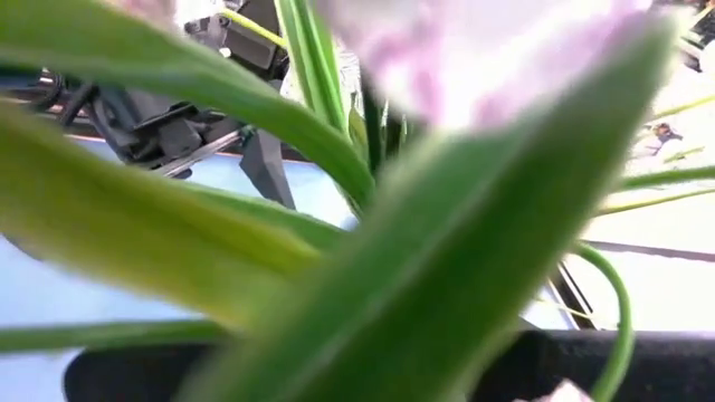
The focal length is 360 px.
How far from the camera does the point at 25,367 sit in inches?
9.69

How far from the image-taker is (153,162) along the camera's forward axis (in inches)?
8.56

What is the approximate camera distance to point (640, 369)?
3.4cm

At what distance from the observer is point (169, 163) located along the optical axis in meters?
0.222

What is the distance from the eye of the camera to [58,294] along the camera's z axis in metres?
0.288

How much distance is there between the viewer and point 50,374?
24.7 centimetres

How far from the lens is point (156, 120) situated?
21.1 cm

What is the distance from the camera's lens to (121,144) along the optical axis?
205 mm
